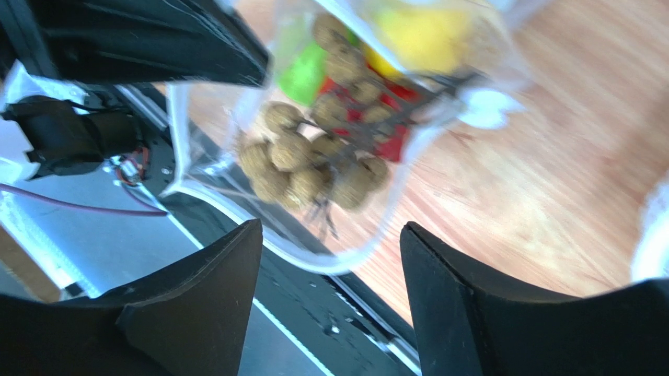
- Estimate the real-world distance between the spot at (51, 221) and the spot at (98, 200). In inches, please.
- 8.8 in.
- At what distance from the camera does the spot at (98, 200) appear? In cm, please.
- 59.2 cm.
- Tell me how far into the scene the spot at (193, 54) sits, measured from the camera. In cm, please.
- 13.6 cm.
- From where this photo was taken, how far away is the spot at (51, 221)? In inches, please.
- 28.0 in.
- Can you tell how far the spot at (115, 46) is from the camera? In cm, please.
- 12.6 cm.
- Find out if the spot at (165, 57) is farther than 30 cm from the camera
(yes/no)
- No.
